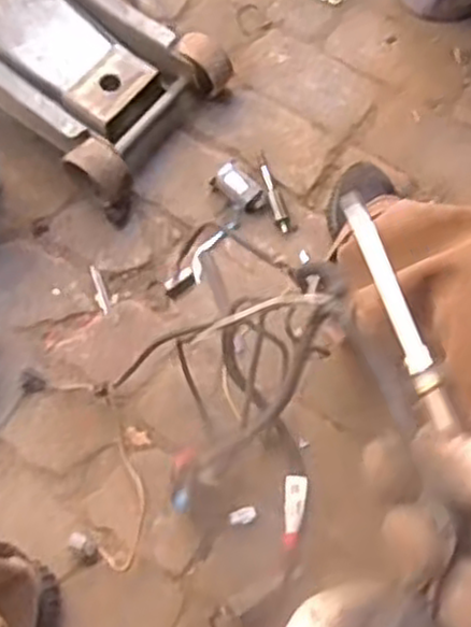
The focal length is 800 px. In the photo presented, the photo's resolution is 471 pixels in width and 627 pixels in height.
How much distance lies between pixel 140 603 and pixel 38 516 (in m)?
0.15

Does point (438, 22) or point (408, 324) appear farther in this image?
point (438, 22)

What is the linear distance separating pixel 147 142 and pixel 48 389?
13.85 inches

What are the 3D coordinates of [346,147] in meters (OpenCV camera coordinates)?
(0.153, -0.227, 1.075)

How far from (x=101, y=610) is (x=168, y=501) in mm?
127

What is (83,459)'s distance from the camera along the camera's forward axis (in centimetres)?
96.3

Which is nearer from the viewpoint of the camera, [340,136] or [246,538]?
[246,538]

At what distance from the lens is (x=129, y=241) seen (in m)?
1.05

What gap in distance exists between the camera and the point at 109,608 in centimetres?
90.6

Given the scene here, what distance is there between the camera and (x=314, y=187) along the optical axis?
106.1 centimetres

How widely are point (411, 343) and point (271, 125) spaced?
78.4cm

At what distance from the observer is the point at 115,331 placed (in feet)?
3.32

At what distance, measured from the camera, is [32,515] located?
94.1cm

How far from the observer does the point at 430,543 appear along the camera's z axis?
290mm

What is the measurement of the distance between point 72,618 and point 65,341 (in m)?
0.31

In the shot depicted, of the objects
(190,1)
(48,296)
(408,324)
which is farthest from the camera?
(190,1)

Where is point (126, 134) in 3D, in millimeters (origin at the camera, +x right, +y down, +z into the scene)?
(-145, -238, 1050)

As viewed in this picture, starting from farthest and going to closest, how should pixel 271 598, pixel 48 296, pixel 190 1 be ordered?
pixel 190 1 → pixel 48 296 → pixel 271 598

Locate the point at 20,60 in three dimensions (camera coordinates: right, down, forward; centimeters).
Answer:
(-28.7, -33.8, 104.9)

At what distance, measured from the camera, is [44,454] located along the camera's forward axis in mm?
966

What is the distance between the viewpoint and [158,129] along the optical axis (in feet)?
3.60

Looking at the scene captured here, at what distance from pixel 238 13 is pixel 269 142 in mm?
231

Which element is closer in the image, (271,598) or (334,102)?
(271,598)
